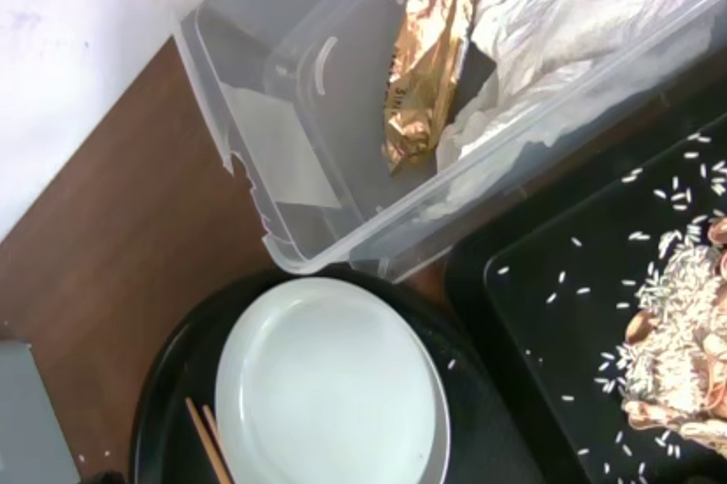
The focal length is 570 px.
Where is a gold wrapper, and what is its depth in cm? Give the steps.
Location: (431, 44)
Edge pixels: (390, 68), (457, 81)
Size in pixels = √((457 - 390)² + (81 - 68)²) = 68 px
True size ≈ 3.9 cm
Depth = focal length · true size / size in pixels = 570 · 3.9 / 68 = 32.7 cm
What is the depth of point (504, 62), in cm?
30.9
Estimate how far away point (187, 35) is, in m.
0.315
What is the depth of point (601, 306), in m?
0.314
